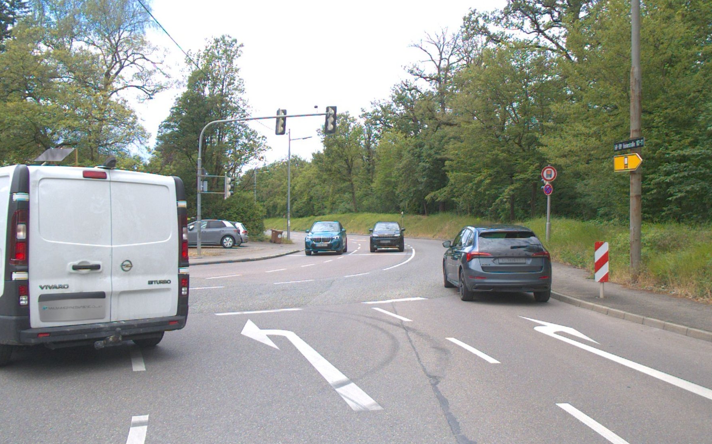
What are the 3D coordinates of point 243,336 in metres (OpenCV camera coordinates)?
(-1.43, 1.40, 8.31)

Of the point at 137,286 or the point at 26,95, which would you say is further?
the point at 26,95

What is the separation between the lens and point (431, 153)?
219ft

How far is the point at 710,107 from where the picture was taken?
1913 cm

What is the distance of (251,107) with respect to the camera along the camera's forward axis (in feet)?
155

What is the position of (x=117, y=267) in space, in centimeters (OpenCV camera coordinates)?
(-229, 42, 624)

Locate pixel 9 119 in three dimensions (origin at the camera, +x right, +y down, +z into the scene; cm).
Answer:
(-1888, -533, 3533)

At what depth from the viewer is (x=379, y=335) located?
8520 millimetres

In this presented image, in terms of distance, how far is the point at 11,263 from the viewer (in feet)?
19.1

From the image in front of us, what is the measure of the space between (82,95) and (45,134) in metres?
5.34

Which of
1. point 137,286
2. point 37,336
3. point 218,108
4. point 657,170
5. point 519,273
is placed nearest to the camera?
point 37,336

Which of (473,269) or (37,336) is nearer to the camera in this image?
(37,336)

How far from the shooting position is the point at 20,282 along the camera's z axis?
5671 millimetres

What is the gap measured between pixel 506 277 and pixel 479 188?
107 feet

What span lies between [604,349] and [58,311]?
6.10 m

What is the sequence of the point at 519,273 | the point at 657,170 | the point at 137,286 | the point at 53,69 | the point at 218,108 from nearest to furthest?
1. the point at 137,286
2. the point at 519,273
3. the point at 657,170
4. the point at 53,69
5. the point at 218,108

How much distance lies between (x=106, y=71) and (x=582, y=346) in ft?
140

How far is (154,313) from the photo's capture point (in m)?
6.52

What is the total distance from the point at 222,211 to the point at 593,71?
31.5 metres

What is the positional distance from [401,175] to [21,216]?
74.3 m

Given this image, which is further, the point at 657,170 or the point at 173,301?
the point at 657,170

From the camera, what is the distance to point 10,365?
6247 mm

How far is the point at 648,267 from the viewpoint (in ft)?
47.2
